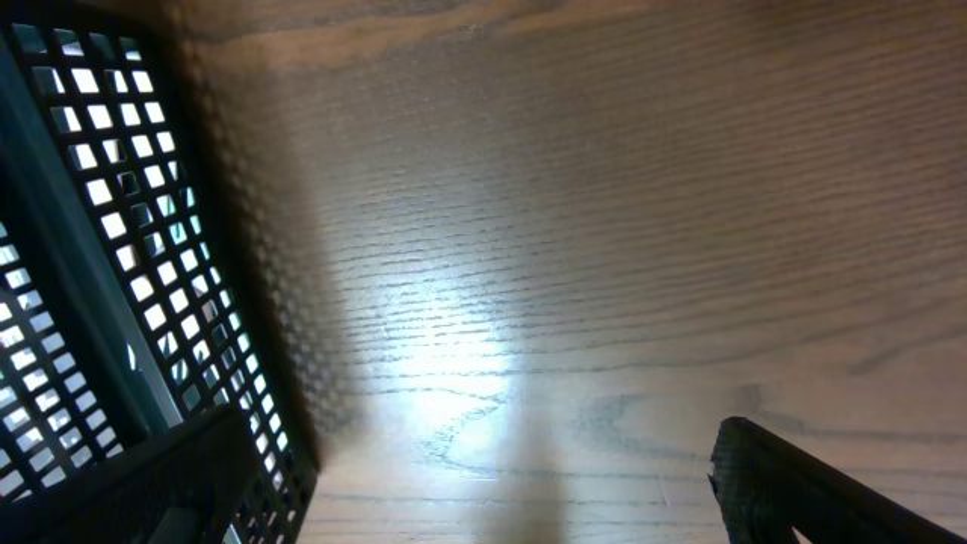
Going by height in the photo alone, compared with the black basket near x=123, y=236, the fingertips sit lower.
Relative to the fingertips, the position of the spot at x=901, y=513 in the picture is lower.
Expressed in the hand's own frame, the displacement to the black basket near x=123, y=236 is 13 centimetres left, 1 centimetre up and 9 centimetres forward.
